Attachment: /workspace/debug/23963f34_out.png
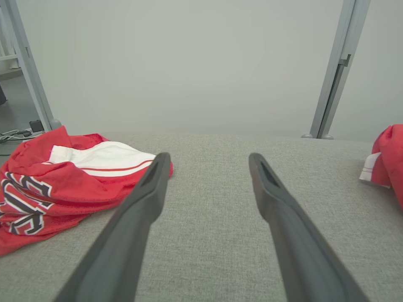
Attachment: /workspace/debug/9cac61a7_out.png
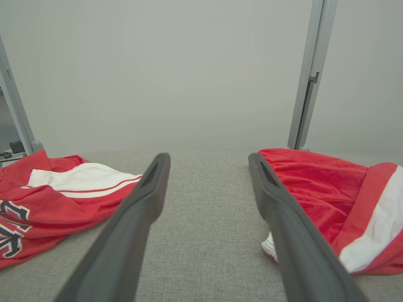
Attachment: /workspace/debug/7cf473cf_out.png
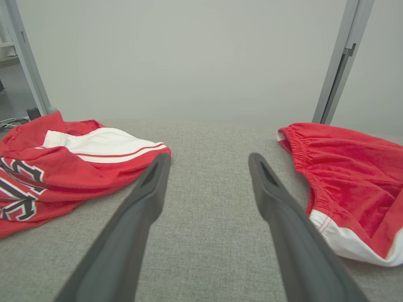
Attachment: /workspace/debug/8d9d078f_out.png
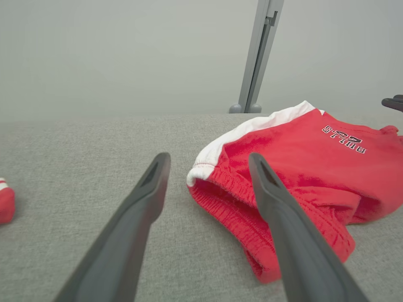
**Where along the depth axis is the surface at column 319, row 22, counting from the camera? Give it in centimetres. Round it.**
52 cm

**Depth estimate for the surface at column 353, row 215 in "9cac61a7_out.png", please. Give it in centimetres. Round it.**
22 cm

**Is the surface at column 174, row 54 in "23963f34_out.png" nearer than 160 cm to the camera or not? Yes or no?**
yes

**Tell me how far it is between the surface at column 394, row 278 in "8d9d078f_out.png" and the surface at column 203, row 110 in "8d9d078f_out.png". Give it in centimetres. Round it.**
56 cm

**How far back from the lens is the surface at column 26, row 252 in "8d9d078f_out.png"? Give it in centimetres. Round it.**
15 cm

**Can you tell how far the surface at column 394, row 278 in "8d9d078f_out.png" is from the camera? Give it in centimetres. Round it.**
14 cm

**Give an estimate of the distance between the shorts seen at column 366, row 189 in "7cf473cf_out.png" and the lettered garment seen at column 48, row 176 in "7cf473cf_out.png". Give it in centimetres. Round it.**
32 cm

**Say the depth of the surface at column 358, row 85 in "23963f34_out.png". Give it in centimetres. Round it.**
59 cm

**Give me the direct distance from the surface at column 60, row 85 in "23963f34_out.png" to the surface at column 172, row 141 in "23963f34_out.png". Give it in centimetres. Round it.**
61 cm

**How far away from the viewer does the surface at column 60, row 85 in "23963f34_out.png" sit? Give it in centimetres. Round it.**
75 cm

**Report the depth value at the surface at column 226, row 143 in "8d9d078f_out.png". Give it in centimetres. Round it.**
19 cm

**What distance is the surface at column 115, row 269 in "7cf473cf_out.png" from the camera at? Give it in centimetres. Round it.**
6 cm

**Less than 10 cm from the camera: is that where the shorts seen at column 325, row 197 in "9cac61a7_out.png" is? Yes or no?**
no

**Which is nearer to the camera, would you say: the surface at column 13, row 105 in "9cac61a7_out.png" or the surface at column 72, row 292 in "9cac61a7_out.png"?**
the surface at column 72, row 292 in "9cac61a7_out.png"

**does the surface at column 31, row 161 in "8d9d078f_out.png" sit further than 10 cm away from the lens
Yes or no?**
yes

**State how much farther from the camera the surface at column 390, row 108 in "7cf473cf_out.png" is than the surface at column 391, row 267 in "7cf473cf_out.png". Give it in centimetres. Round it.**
44 cm

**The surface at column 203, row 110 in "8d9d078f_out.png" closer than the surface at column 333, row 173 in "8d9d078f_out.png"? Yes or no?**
no

